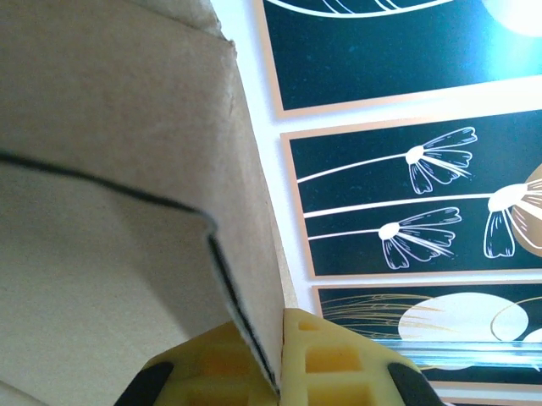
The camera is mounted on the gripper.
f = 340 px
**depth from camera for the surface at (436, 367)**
75.1 cm

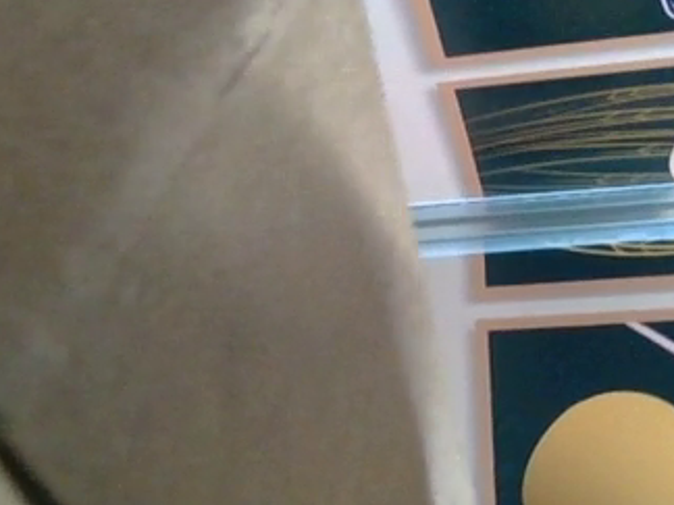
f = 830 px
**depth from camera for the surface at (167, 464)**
6.7 cm

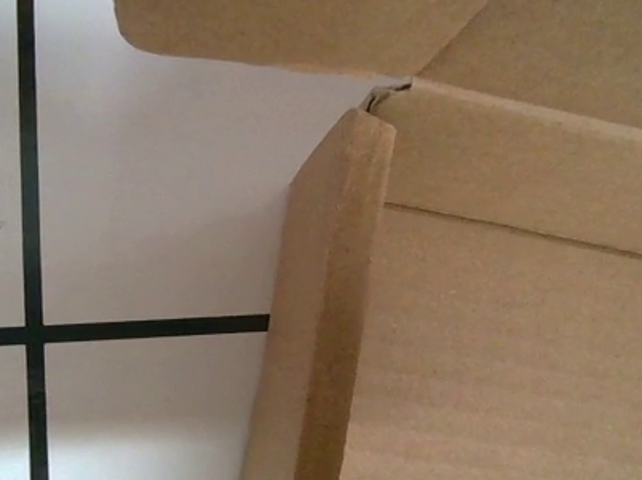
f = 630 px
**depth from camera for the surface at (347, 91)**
15.9 cm

